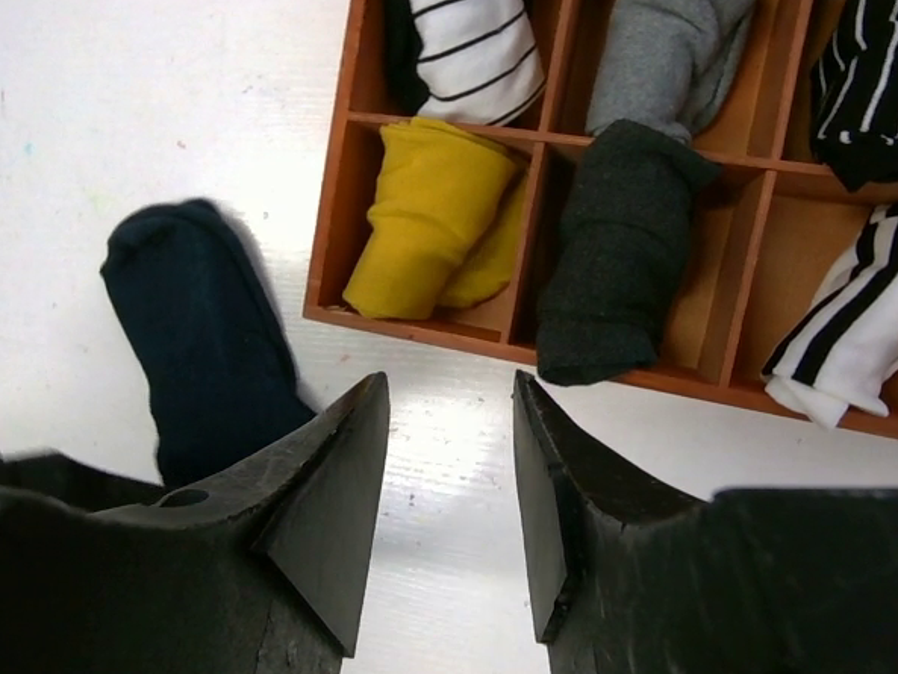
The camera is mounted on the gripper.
Is pulling the dark navy sock at (190, 300) to the right in the photo a way to move it away from the white sock at (479, 65)? no
From the camera's view, does putting your hand on the right side of the dark navy sock at (190, 300) and pushing move the dark navy sock at (190, 300) toward the white sock at (479, 65)? no
Scanning the photo from top to bottom, do you reach the white sock at (479, 65) before the dark navy sock at (190, 300)? yes
If a printer prints this photo starting from its top edge, which of the dark navy sock at (190, 300) or the white sock at (479, 65) gets printed first? the white sock
